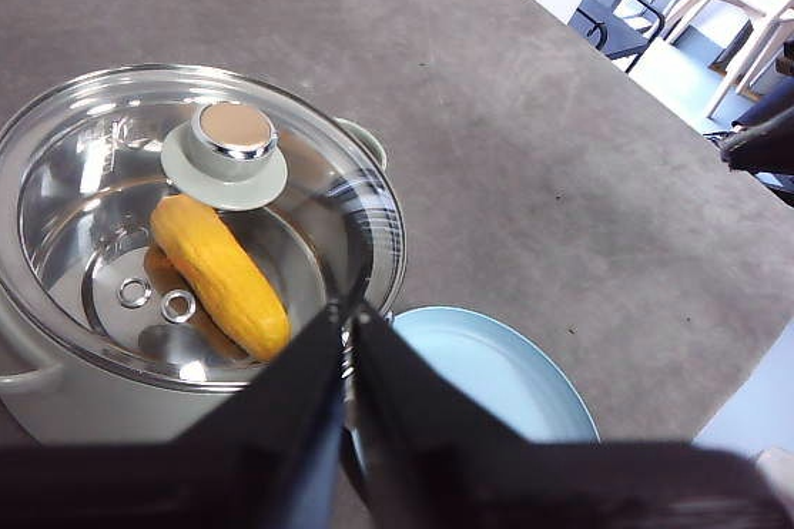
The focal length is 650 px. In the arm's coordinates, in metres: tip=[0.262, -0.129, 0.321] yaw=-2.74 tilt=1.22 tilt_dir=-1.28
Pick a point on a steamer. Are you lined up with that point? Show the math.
Steamer: at (66, 395)
Going straight down, the gripper lands: below the picture
Error right in the picture: about -0.079 m
Error up in the picture: about 0.085 m
Picture right, in the arm's axes = (cos(yaw), sin(yaw)) = (cos(-2.74), sin(-2.74)) = (-0.920, -0.391)
Picture up, in the arm's axes = (-sin(yaw), cos(yaw)) = (0.391, -0.920)
Move = error right * picture right + error up * picture up = -0.079 * (-0.920, -0.391) + 0.085 * (0.391, -0.920) = (0.106, -0.047) m
Goal = tip + move = (0.262, -0.129) + (0.106, -0.047) = (0.368, -0.176) m
Distance to move = sqrt(0.106^2 + (-0.047)^2) = 0.116 m
Lined up (within 0.02 m)? 0.116 >= 0.02, so no
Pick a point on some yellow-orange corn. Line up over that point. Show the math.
Yellow-orange corn: at (223, 274)
Going straight down, the gripper lands: below the picture
Error right in the picture: about -0.017 m
Error up in the picture: about 0.188 m
Picture right, in the arm's axes = (cos(yaw), sin(yaw)) = (cos(-2.74), sin(-2.74)) = (-0.920, -0.391)
Picture up, in the arm's axes = (-sin(yaw), cos(yaw)) = (0.391, -0.920)
Move = error right * picture right + error up * picture up = -0.017 * (-0.920, -0.391) + 0.188 * (0.391, -0.920) = (0.089, -0.166) m
Goal = tip + move = (0.262, -0.129) + (0.089, -0.166) = (0.351, -0.295) m
Distance to move = sqrt(0.089^2 + (-0.166)^2) = 0.188 m
Lined up already (within 0.02 m)? 0.188 >= 0.02, so no
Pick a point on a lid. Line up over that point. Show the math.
Lid: at (187, 216)
Going straight down, the gripper lands: below the picture
Error right in the picture: about -0.047 m
Error up in the picture: about 0.224 m
Picture right, in the arm's axes = (cos(yaw), sin(yaw)) = (cos(-2.74), sin(-2.74)) = (-0.920, -0.391)
Picture up, in the arm's axes = (-sin(yaw), cos(yaw)) = (0.391, -0.920)
Move = error right * picture right + error up * picture up = -0.047 * (-0.920, -0.391) + 0.224 * (0.391, -0.920) = (0.131, -0.188) m
Goal = tip + move = (0.262, -0.129) + (0.131, -0.188) = (0.393, -0.317) m
Distance to move = sqrt(0.131^2 + (-0.188)^2) = 0.229 m
Lined up already (within 0.02 m)? 0.229 >= 0.02, so no
